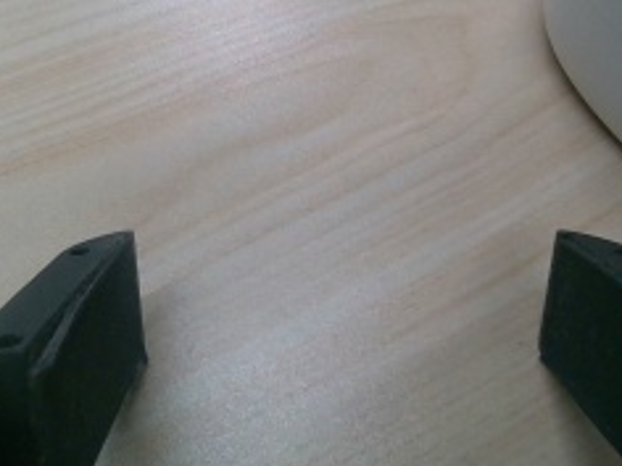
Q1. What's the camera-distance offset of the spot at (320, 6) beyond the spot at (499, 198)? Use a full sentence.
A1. With the spot at (499, 198) set to zero depth, the spot at (320, 6) sits at 24 millimeters.

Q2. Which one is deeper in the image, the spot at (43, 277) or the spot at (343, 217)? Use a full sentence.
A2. Ranking the spot at (343, 217) and the spot at (43, 277) by depth, the farther comes out as the spot at (343, 217).

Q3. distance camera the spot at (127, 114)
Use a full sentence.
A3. The distance between the lens and the spot at (127, 114) is 150 millimeters.

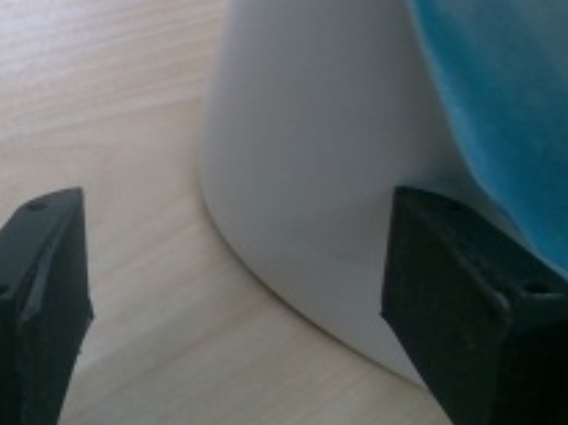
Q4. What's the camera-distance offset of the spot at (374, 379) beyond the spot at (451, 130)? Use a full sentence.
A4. With the spot at (451, 130) set to zero depth, the spot at (374, 379) sits at 79 millimeters.

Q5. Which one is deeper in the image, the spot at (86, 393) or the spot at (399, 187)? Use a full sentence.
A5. Ranking the spot at (399, 187) and the spot at (86, 393) by depth, the farther comes out as the spot at (86, 393).

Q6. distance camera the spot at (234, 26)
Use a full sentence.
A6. The distance between the lens and the spot at (234, 26) is 131 millimeters.

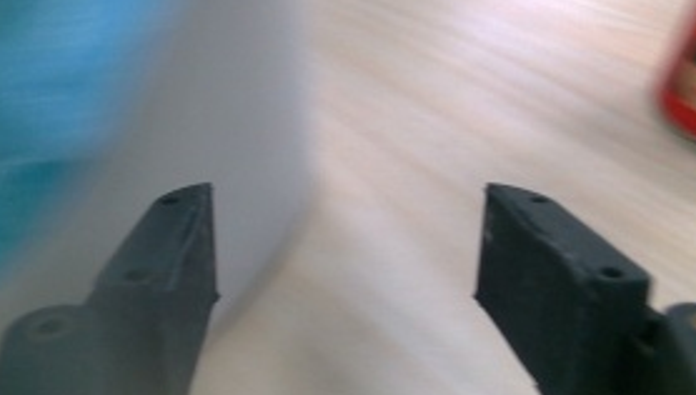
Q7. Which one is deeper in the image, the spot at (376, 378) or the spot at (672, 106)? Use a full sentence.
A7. Ranking the spot at (672, 106) and the spot at (376, 378) by depth, the farther comes out as the spot at (672, 106).

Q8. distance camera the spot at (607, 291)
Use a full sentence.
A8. The distance between the lens and the spot at (607, 291) is 72 millimeters.

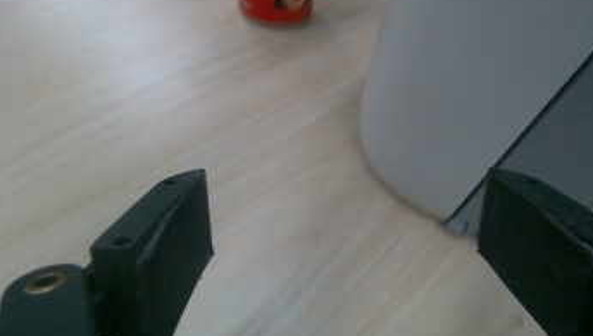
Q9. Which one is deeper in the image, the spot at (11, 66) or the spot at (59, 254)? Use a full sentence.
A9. Ranking the spot at (59, 254) and the spot at (11, 66) by depth, the farther comes out as the spot at (11, 66).

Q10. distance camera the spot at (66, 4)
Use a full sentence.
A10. The distance between the lens and the spot at (66, 4) is 274 millimeters.

